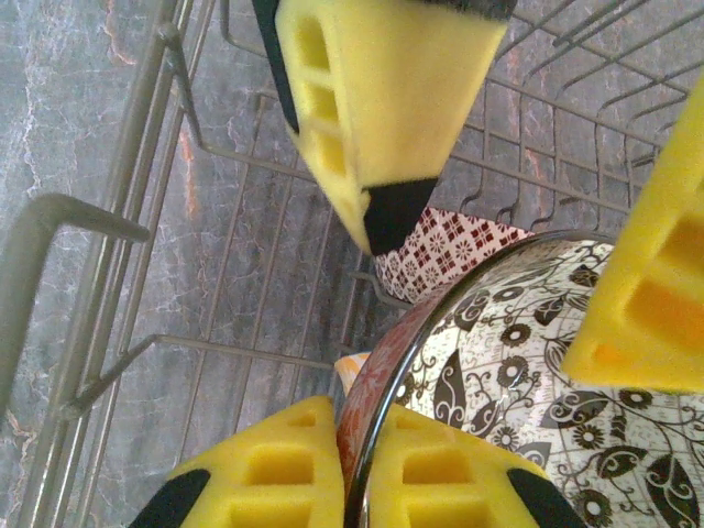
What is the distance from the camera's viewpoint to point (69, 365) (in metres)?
0.113

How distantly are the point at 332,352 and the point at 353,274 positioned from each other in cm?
5.6

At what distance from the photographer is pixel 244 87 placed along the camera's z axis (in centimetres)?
28.0

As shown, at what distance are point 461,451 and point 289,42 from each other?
0.268 ft

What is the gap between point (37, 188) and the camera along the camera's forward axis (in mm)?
245

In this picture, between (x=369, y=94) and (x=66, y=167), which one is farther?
(x=66, y=167)

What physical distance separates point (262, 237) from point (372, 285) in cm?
8.3

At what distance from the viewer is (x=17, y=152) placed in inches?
9.52

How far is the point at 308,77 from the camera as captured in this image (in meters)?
0.088

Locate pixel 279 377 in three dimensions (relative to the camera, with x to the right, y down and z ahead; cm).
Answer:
(-5.1, 7.8, 28.5)

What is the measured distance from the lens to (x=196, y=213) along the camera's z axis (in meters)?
0.270

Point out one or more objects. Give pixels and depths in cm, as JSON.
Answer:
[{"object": "mauve patterned bowl", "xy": [440, 253], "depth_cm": 19.5}]

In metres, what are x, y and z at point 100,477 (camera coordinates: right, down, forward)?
(-0.152, 0.129, 0.253)

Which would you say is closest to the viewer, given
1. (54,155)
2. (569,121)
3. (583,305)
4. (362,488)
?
(362,488)

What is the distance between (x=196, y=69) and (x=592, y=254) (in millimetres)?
259

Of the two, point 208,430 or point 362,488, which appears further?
point 208,430

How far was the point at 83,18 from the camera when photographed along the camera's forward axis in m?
0.252

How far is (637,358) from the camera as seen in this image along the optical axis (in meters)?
0.064
